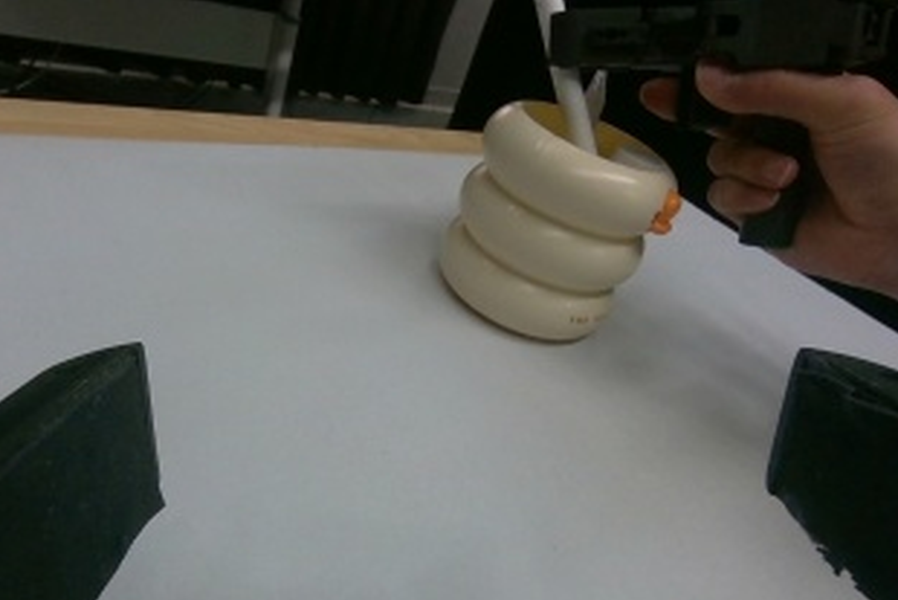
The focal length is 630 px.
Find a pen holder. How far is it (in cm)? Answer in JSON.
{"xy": [563, 207], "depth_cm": 28.7}
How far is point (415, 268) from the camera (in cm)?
35.7
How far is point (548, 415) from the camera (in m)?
0.288
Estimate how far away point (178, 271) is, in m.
0.284
